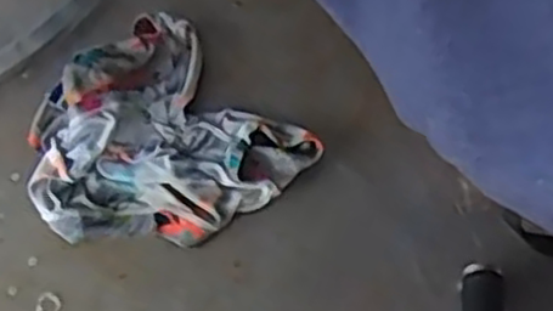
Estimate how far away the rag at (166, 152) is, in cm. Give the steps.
Opposite edges: (75, 54), (254, 212)
Physical span ~ 19.0 cm
Apparent span = sqrt((254 - 75)**2 + (212 - 54)**2) = 239 px
Focal length ~ 840 px
Distance from the camera = focal length * physical span / apparent span = 840 * 19.0 / 239 = 66.8 cm
